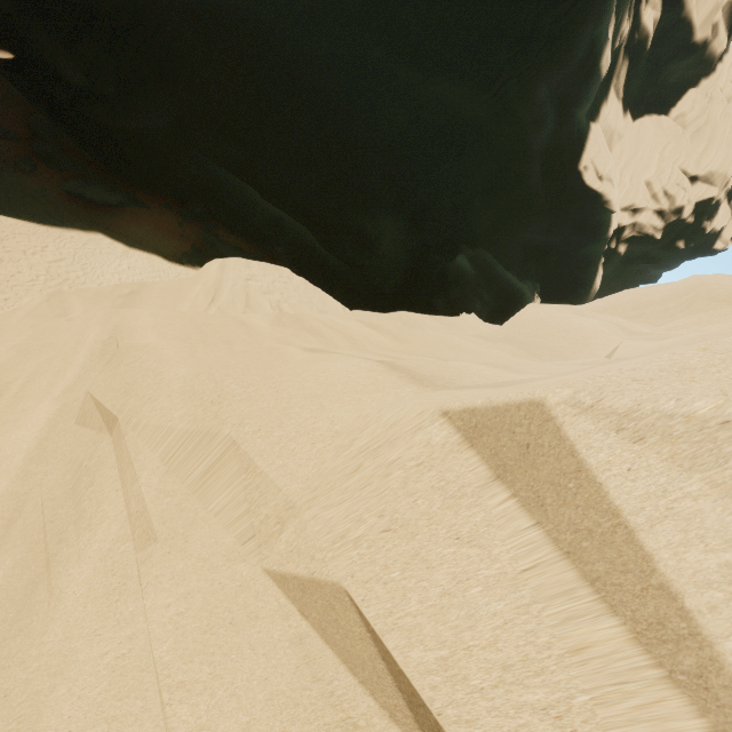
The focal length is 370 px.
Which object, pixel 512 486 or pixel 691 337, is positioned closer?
pixel 512 486

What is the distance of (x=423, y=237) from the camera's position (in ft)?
122

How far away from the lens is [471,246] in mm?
37219

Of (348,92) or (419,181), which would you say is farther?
(419,181)

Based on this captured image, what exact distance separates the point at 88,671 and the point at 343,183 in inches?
1200

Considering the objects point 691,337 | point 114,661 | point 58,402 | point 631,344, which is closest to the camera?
point 114,661

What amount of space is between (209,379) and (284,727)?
6.67 feet

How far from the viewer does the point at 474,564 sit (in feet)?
3.76

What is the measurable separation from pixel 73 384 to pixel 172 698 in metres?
4.76

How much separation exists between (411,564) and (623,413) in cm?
83

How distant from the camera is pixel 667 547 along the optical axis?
802mm

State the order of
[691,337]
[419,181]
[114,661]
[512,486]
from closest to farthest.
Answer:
[512,486] → [114,661] → [691,337] → [419,181]

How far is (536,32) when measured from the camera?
25047mm

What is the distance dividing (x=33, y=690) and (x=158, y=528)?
193cm

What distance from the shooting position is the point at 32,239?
20.4 m

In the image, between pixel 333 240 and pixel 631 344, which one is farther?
pixel 333 240

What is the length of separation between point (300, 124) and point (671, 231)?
51462 millimetres

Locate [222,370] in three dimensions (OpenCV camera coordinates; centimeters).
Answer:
(-107, 3, 272)

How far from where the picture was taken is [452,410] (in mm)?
1347

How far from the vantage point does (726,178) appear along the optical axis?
47.5m

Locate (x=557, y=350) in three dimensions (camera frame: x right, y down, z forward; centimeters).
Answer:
(268, -22, 512)

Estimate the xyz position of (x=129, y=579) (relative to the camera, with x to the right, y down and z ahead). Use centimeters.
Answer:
(-174, 157, 270)

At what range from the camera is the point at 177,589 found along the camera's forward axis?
211cm
